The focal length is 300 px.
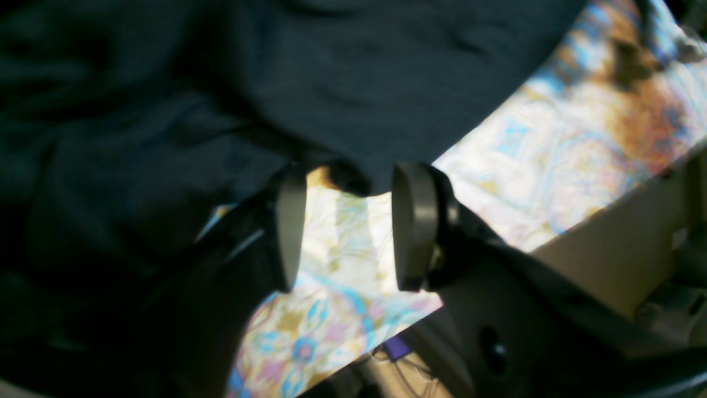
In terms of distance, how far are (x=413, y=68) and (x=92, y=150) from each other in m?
0.168

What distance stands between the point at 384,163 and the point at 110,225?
0.453ft

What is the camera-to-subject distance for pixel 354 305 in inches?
6.87

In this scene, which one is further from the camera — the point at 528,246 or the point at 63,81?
the point at 528,246

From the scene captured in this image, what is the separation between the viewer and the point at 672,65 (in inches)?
9.03

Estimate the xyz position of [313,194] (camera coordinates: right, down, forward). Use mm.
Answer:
(-26, -4, 168)

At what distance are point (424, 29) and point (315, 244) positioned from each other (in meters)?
0.137

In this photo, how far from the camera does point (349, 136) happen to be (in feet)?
0.551

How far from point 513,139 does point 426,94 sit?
0.075m

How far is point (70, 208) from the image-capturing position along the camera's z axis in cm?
13.3

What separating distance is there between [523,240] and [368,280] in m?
0.122

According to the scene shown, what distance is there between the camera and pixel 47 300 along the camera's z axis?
134 millimetres

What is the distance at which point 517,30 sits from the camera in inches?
7.65

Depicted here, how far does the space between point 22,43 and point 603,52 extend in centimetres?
33.6

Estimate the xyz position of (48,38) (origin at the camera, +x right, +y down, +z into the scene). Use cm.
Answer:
(-12.9, -6.8, 12.2)

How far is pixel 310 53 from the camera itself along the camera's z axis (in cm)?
15.5

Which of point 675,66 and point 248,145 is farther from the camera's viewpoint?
point 675,66

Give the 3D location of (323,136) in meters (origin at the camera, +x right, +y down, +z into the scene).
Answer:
(-0.019, -0.035, 0.160)

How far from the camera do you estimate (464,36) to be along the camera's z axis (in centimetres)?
18.1

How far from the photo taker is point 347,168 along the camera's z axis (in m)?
0.167
